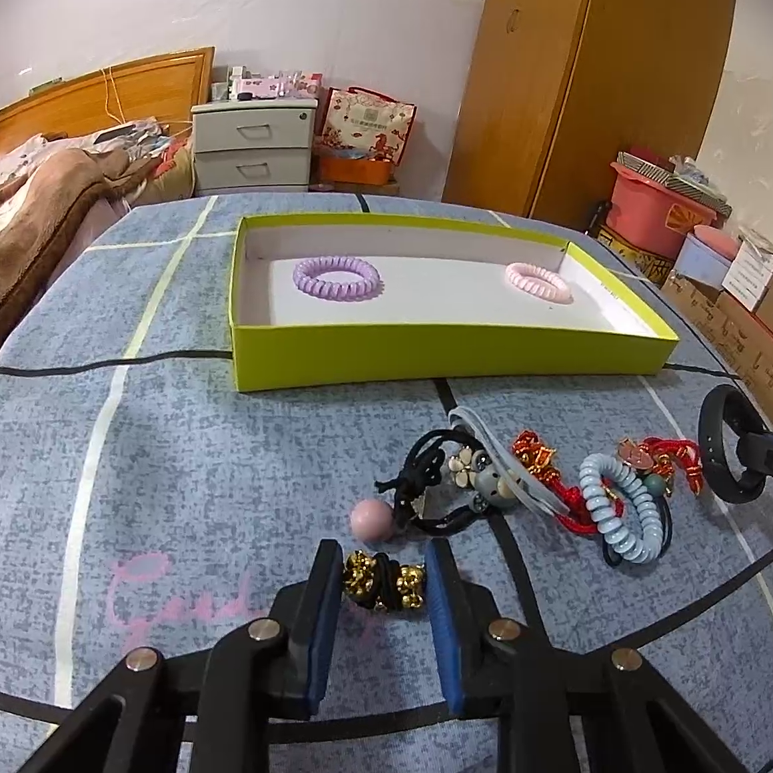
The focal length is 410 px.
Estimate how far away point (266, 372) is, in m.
0.166
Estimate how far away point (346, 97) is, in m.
1.129
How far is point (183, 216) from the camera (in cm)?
31.1
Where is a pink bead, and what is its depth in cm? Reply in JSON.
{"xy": [371, 517], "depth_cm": 13.1}
